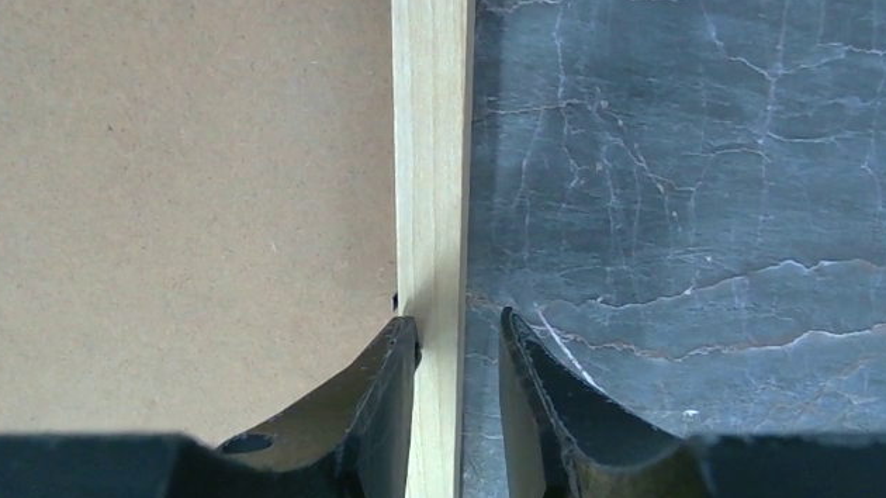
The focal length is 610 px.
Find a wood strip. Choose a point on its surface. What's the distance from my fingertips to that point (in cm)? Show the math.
Where the fingertips would meet: pixel (455, 326), depth ≈ 15.0 cm
Wood strip: pixel (429, 73), depth ≈ 13.3 cm
Ahead = object depth - fingertip depth = 13.3 - 15.0 = -1.7 cm
Right of the fingertips ≈ -0.6 cm
Down from the fingertips ≈ -5.7 cm
Straight-line distance = √(ahead² + right² + down²) = √((-1.7)² + (-0.6)² + (-5.7)²) = 6.0 cm
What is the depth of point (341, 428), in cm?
7.9
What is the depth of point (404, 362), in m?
0.124
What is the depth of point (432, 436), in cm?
17.8
